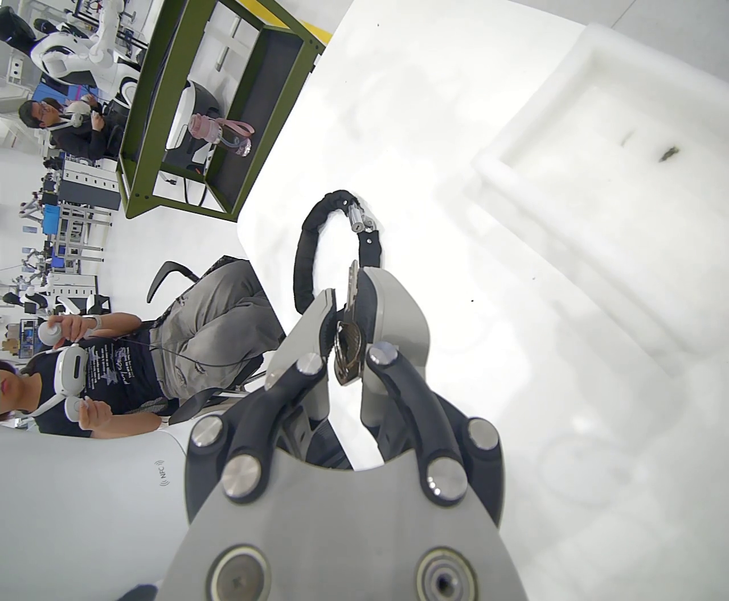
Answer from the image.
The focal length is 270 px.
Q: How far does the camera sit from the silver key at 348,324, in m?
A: Somewhere near 0.119 m.
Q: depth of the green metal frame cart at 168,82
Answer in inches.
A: Somewhere near 26.4 in.
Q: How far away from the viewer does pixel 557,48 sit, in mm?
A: The depth is 263 mm.
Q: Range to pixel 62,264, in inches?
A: Close to 167.5 in.
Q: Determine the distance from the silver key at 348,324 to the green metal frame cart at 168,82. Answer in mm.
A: Around 921 mm, point to point.
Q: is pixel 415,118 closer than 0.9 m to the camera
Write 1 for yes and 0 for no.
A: 1
